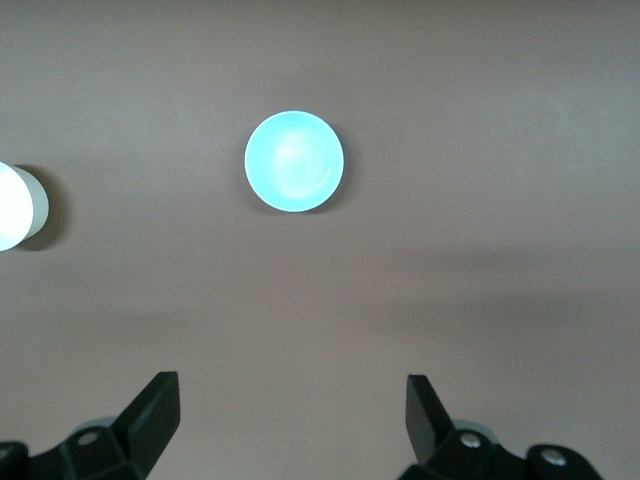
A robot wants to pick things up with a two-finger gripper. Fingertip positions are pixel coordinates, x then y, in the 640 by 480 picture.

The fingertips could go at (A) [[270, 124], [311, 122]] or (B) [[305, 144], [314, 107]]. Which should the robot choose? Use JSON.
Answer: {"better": "B", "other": "too_narrow"}

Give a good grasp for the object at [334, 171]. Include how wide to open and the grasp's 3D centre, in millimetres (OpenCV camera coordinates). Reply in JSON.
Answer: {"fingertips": [[244, 171], [281, 169]], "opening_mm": 48, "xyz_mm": [-77, -92, 500]}

